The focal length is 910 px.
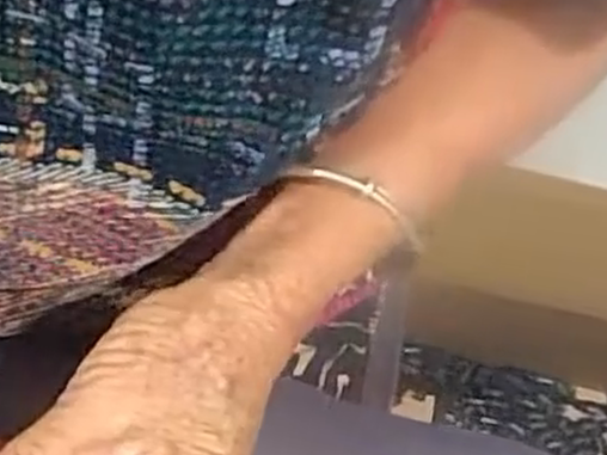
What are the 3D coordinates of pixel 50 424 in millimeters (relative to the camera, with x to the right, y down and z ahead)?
(-71, 55, 247)

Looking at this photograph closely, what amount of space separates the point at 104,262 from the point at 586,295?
421mm

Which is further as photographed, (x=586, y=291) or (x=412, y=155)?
(x=586, y=291)

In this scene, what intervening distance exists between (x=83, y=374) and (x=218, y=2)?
106 millimetres

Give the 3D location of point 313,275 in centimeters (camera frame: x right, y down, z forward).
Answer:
(0.2, 1.4, 27.8)

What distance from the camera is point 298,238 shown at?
28.1 centimetres

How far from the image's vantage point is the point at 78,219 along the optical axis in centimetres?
30.3

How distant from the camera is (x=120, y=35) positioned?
0.780 feet

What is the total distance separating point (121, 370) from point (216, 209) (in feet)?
0.199

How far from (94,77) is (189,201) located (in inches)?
2.00

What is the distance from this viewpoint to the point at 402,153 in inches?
11.99

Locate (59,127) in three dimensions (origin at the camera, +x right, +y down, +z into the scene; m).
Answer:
(-0.074, -0.031, 0.273)

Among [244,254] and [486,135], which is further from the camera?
[486,135]

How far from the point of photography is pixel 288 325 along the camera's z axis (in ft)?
0.905

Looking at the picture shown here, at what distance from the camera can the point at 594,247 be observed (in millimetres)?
648

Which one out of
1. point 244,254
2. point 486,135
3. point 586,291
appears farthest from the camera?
point 586,291

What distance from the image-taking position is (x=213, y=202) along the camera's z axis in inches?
11.09

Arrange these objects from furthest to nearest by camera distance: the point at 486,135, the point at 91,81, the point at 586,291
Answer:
the point at 586,291 → the point at 486,135 → the point at 91,81

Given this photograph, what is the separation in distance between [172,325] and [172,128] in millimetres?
56

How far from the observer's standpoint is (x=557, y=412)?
884 mm

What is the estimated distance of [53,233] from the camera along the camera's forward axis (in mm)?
307

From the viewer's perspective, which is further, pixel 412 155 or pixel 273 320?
pixel 412 155

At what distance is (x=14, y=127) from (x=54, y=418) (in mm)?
91
